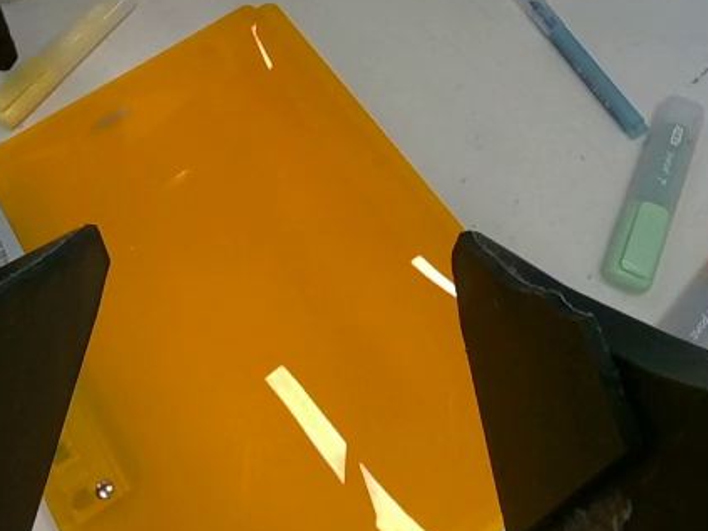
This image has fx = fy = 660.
**If the camera rolled a half turn around its lens axis, which side of the image would the green highlighter @ (636, 243) be on, right or left?**
left

**A lid slides in horizontally and hides the orange folder @ (273, 411) only after hiding the green highlighter @ (636, 243). From which side of the image does it enter: right or left?**
right

